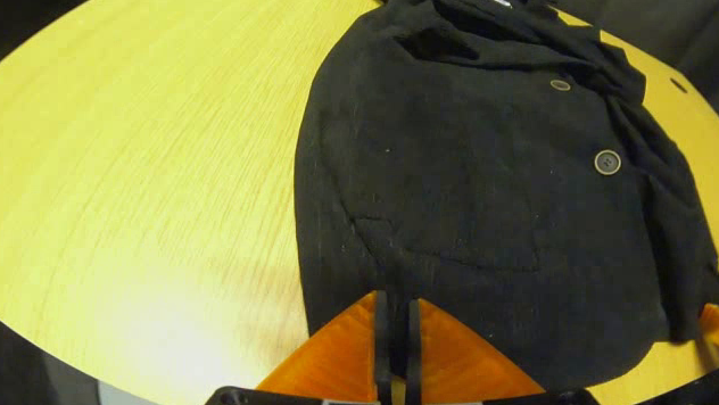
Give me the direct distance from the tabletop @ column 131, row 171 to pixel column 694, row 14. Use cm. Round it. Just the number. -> 98
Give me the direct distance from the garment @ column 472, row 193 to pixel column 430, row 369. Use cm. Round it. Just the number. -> 12
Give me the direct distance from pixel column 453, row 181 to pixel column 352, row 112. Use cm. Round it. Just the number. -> 7
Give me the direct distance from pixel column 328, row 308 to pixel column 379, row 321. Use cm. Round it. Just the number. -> 3
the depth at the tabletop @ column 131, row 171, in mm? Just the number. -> 161
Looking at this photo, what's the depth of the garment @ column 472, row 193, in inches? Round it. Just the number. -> 8
